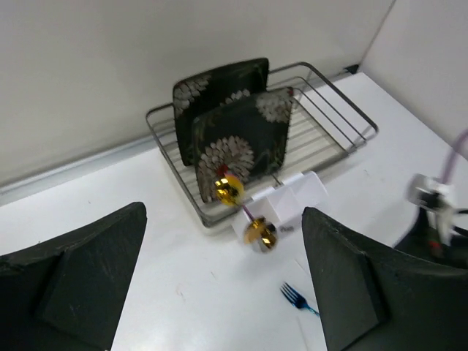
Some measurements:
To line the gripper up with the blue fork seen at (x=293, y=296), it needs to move 0.113 meters right.
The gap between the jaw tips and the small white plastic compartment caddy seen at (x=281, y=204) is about 0.334 meters.
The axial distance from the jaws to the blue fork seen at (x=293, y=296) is 0.082 meters.
